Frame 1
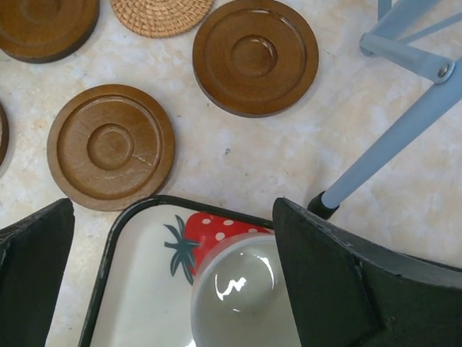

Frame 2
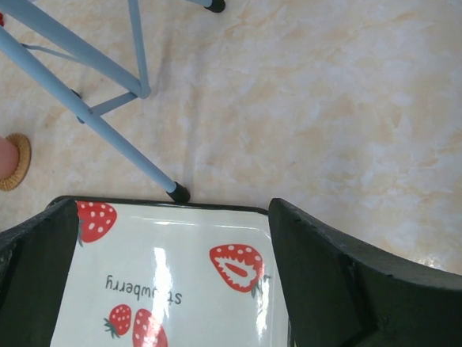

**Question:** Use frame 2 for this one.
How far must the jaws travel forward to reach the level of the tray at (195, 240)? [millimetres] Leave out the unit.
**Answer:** 96

